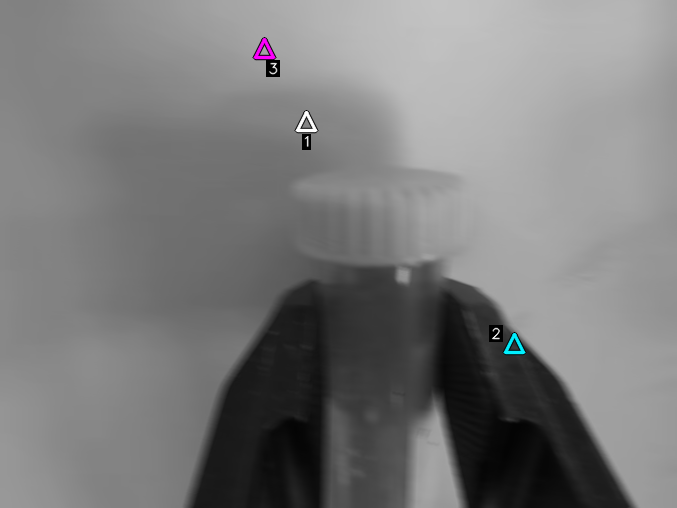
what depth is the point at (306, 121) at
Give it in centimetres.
9.6 centimetres
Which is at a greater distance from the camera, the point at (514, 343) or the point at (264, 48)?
the point at (264, 48)
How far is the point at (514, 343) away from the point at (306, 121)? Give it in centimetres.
6.4 centimetres
